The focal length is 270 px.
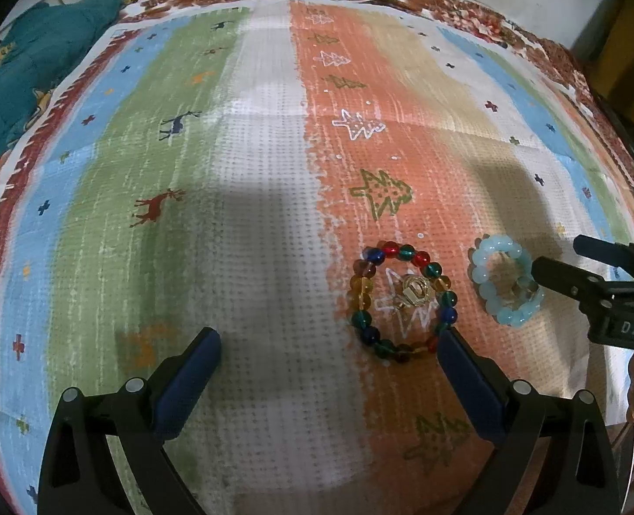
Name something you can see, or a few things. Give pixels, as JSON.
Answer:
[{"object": "multicoloured bead bracelet", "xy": [400, 297]}, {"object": "floral cloth", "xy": [476, 15]}]

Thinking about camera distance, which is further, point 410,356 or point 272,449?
point 410,356

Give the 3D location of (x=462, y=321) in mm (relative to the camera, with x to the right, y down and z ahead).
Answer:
(82, 37, 134)

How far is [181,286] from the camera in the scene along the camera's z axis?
12.5cm

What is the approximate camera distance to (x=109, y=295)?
0.382ft

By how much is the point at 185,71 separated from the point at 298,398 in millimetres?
311

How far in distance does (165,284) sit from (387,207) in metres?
0.135

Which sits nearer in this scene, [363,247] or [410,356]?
[410,356]

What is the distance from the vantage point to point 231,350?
4.53 inches

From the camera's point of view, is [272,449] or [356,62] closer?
[272,449]

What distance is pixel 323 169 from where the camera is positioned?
0.546 feet

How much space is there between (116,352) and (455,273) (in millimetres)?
196

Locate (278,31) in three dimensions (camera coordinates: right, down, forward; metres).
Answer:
(-0.056, -0.304, 0.265)

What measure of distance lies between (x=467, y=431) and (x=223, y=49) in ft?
1.362

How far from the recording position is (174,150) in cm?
16.2

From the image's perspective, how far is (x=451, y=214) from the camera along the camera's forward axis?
0.539ft

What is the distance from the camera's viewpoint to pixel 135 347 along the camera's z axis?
0.108 metres

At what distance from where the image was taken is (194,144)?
0.165 metres
